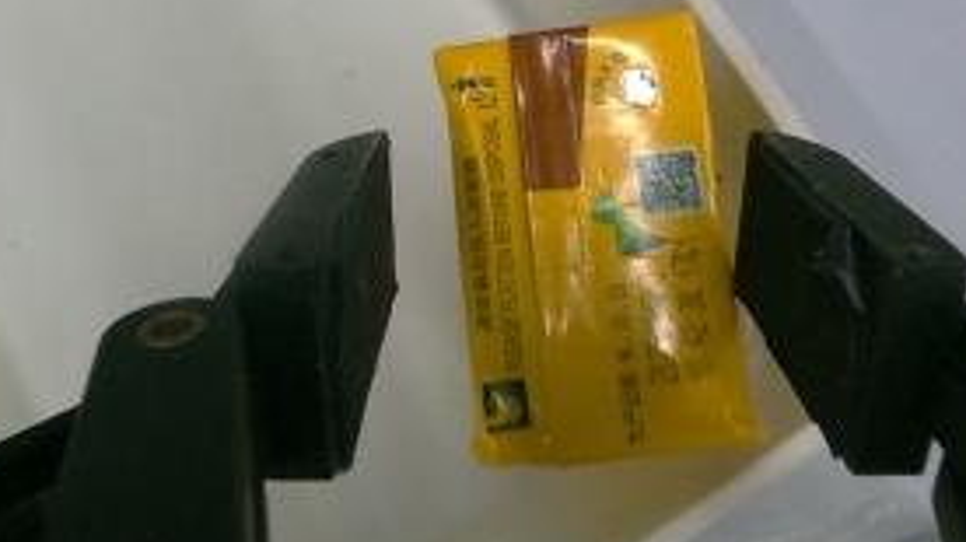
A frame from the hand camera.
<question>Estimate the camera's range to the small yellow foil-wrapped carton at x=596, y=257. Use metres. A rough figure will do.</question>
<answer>about 0.12 m</answer>
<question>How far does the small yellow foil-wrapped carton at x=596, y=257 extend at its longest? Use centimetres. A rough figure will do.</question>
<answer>about 6 cm</answer>
